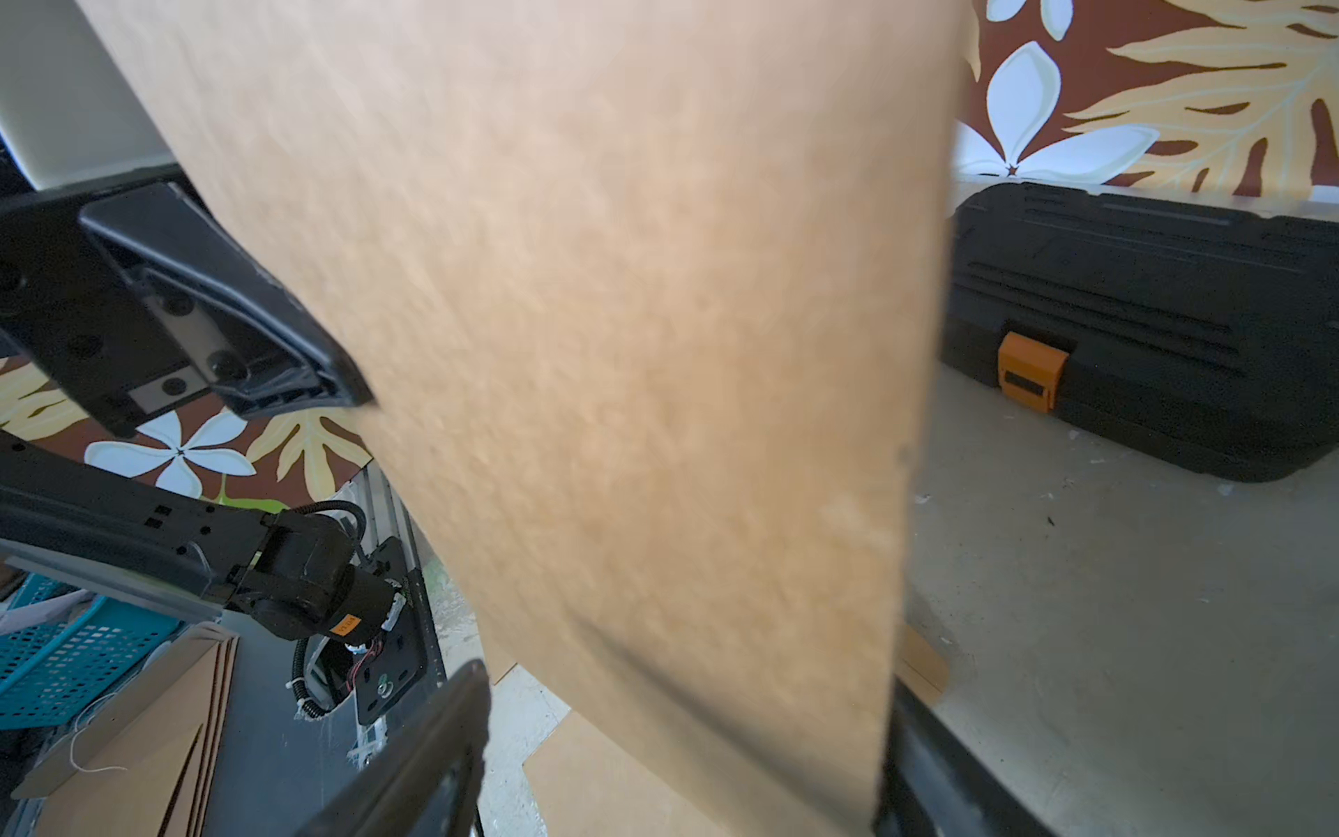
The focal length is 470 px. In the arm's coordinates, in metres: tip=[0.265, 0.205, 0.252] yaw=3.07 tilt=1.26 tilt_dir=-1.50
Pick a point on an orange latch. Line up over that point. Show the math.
Orange latch: pixel (1029, 361)
Going straight down, the gripper lands at: (855, 825)
Error right in the picture ≈ 0.174 m
Error up in the picture ≈ 0.209 m
Picture right, in the arm's axes = (cos(yaw), sin(yaw)) = (cos(3.07), sin(3.07)) = (-0.997, 0.072)
Picture up, in the arm's axes = (-sin(yaw), cos(yaw)) = (-0.072, -0.997)
Move = error right × picture right + error up × picture up = 0.174 × (-0.997, 0.072) + 0.209 × (-0.072, -0.997) = (-0.189, -0.196) m
Goal = tip + move = (0.265, 0.205) + (-0.189, -0.196) = (0.076, 0.009) m
Distance to move = √((-0.189)² + (-0.196)²) = 0.272 m
Lined up before moving (within 0.02 m)? 0.272 ≥ 0.02, so no
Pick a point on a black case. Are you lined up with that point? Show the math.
Black case: pixel (1188, 300)
Going straight down, the gripper lands at: (855, 825)
Error right in the picture ≈ 0.252 m
Error up in the picture ≈ 0.206 m
Picture right, in the arm's axes = (cos(yaw), sin(yaw)) = (cos(3.07), sin(3.07)) = (-0.997, 0.072)
Picture up, in the arm's axes = (-sin(yaw), cos(yaw)) = (-0.072, -0.997)
Move = error right × picture right + error up × picture up = 0.252 × (-0.997, 0.072) + 0.206 × (-0.072, -0.997) = (-0.266, -0.187) m
Goal = tip + move = (0.265, 0.205) + (-0.266, -0.187) = (-0.001, 0.018) m
Distance to move = √((-0.266)² + (-0.187)²) = 0.325 m
Lined up (within 0.02 m)? 0.325 ≥ 0.02, so no
